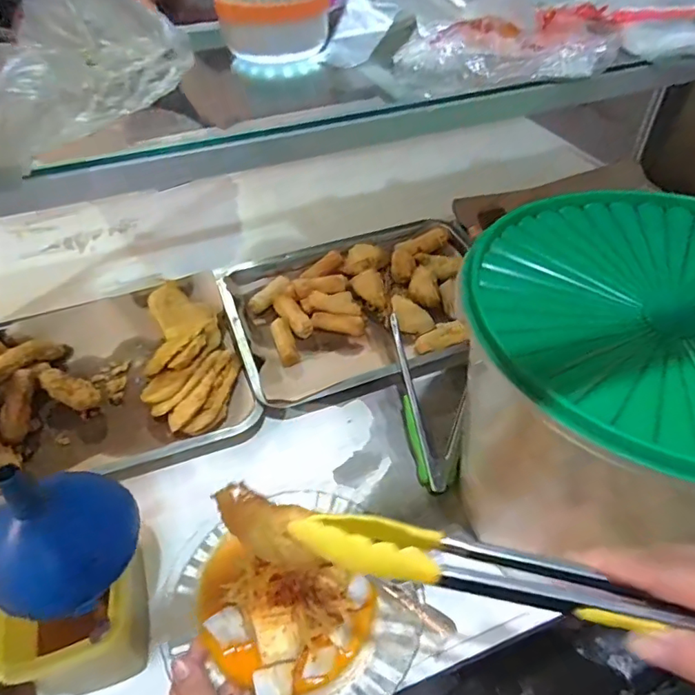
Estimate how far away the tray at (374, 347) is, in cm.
73.2
